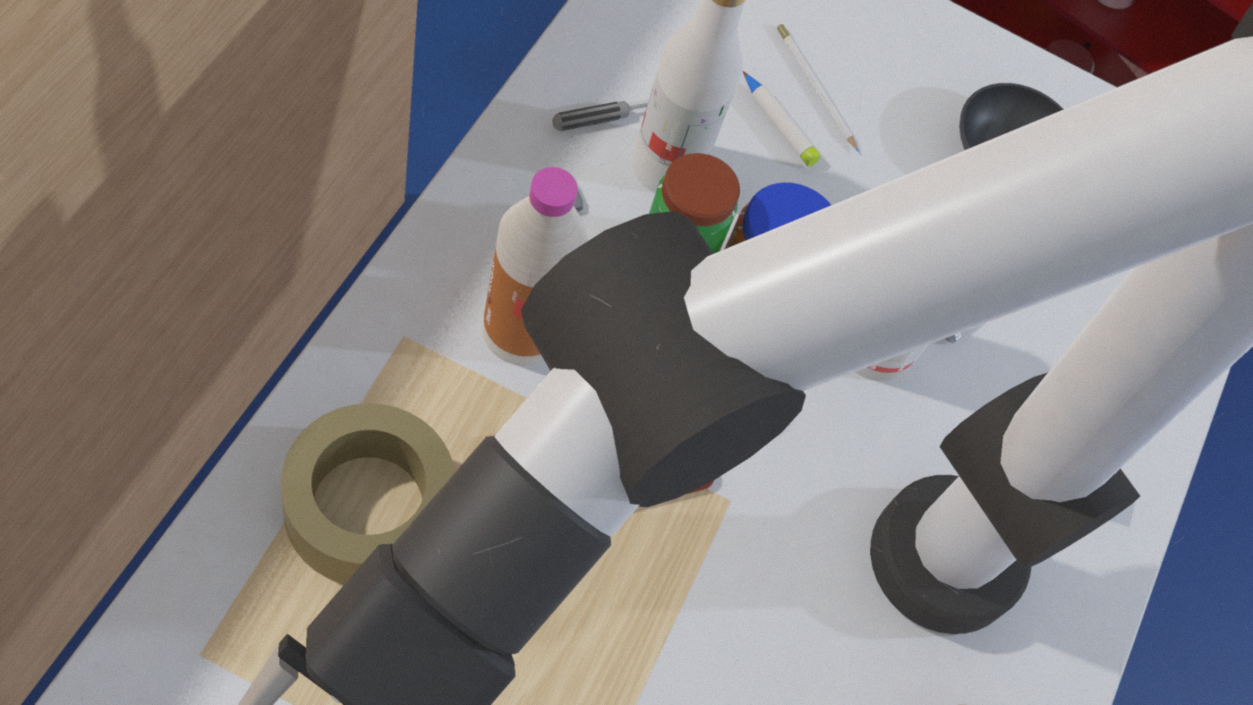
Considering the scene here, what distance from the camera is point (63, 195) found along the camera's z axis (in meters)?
1.21

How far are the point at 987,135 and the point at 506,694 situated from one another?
642 millimetres

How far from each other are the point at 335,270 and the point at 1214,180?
158.4 cm

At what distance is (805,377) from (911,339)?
45mm

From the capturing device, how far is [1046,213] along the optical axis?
1.779 feet

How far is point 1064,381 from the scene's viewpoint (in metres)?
0.80

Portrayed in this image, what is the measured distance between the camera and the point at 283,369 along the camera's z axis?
6.477 ft

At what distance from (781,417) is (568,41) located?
2.316ft

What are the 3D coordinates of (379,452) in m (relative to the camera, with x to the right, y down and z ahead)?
(-0.174, 0.070, 1.041)

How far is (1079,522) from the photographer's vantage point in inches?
34.79

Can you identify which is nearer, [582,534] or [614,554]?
[582,534]

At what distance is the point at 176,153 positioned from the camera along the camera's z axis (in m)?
1.36

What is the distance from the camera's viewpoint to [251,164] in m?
1.54

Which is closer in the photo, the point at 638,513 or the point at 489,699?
the point at 489,699

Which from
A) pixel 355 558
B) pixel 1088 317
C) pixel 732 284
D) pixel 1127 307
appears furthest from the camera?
pixel 1088 317

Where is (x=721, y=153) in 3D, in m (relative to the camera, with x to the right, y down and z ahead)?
(0.079, -0.165, 1.225)

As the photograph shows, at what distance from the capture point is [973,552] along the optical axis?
3.243 feet

